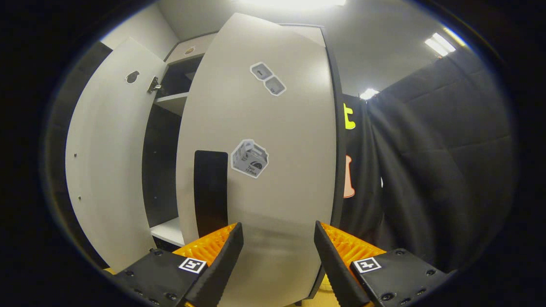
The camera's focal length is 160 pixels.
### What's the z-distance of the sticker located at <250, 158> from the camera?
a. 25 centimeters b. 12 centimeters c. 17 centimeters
a. 25 centimeters

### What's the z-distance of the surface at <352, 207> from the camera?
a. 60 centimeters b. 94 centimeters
b. 94 centimeters

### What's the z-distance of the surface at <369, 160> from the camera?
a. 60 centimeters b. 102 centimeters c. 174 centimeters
b. 102 centimeters

